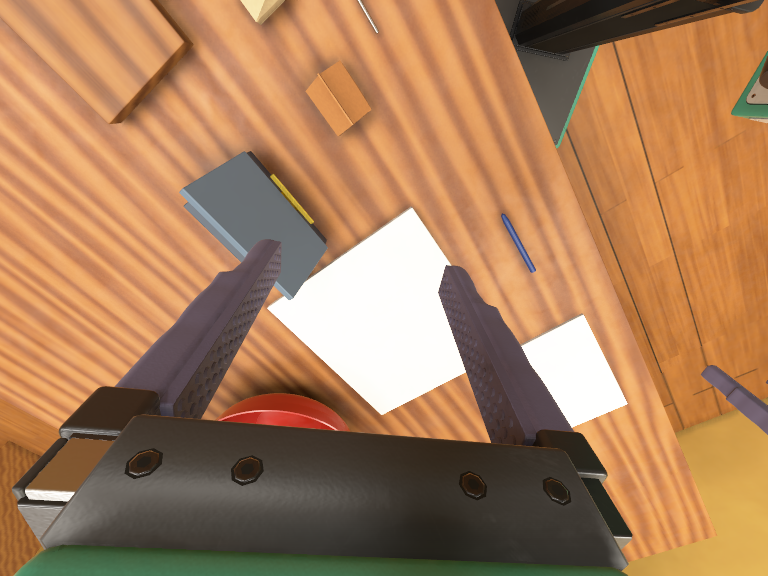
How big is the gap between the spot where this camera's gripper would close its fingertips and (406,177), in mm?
468

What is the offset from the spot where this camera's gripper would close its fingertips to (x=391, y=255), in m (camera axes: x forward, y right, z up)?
(0.486, 0.025, 0.054)

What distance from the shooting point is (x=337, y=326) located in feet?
2.408

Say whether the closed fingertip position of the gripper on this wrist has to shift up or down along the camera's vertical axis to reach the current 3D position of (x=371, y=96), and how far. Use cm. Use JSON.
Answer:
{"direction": "up", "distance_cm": 29.6}

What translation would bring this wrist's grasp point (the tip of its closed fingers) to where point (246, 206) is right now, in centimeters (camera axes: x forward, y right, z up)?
(31.4, -18.9, 10.8)

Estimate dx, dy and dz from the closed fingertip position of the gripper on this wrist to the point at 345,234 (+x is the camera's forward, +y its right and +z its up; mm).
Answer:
(475, -64, 94)

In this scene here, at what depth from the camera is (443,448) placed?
61mm

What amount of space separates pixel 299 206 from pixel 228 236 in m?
0.149

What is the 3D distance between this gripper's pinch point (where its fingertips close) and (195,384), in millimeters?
99

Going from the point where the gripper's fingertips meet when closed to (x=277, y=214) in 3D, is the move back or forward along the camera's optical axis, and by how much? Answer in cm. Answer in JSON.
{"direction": "forward", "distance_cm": 35.7}

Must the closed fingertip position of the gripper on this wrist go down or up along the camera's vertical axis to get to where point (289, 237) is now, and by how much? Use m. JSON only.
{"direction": "up", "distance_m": 0.071}

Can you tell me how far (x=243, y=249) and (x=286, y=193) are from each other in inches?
5.69

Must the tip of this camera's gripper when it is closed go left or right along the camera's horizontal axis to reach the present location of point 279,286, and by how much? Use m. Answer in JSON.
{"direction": "left", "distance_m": 0.142}

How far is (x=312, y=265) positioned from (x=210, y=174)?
19.3 cm

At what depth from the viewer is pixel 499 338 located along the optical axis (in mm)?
114

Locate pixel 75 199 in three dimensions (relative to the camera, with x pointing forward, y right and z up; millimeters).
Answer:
(596, -554, 159)

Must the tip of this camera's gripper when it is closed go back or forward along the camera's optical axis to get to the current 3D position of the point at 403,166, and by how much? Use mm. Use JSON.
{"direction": "forward", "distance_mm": 416}

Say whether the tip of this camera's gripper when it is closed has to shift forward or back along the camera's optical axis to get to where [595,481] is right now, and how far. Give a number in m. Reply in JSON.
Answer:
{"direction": "back", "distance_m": 0.095}

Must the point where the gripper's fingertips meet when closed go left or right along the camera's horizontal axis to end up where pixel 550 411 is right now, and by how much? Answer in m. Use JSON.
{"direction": "right", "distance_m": 0.055}

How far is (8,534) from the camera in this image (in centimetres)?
209.0
